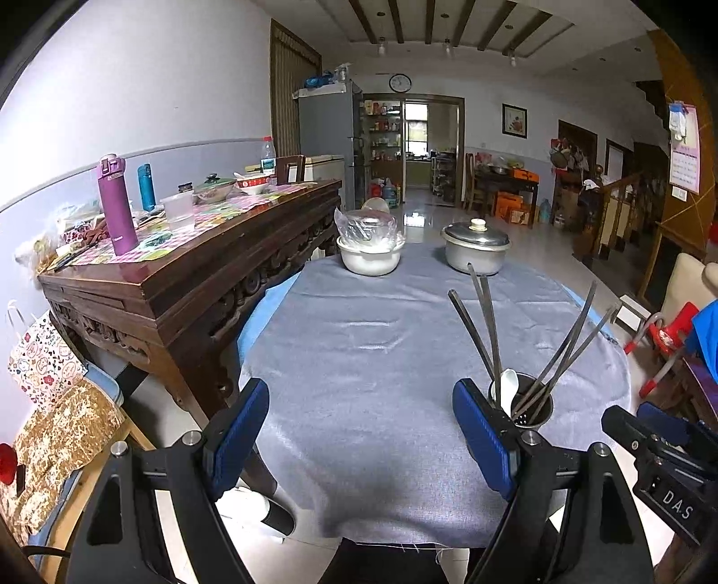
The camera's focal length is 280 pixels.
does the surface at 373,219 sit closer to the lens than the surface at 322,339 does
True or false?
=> False.
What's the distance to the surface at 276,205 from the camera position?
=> 615 mm.
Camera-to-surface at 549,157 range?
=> 3500 mm.
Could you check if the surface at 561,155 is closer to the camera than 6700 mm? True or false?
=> True.
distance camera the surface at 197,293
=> 407 mm.
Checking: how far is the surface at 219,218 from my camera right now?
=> 535 mm.
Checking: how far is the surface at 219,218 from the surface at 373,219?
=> 370 mm.
